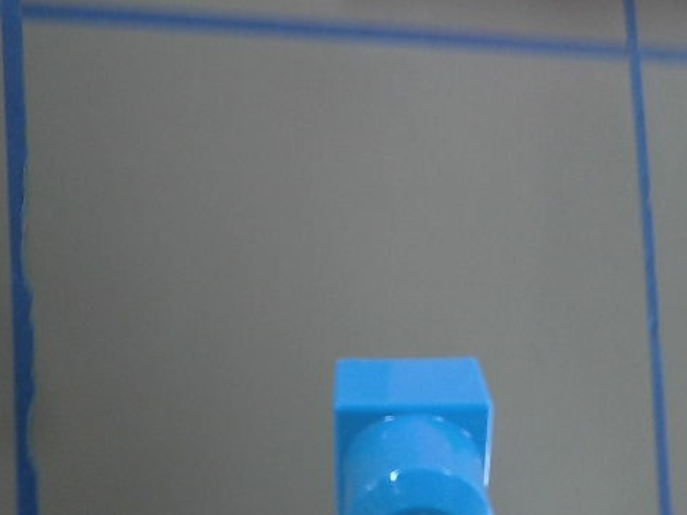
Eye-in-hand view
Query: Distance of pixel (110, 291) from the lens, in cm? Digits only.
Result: 34.7
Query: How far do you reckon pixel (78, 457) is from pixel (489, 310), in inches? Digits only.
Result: 9.5
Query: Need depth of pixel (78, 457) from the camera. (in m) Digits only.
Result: 0.338
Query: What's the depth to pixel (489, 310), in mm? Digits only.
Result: 410
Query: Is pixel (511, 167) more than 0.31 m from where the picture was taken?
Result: Yes
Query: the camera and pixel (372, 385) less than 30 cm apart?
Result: Yes
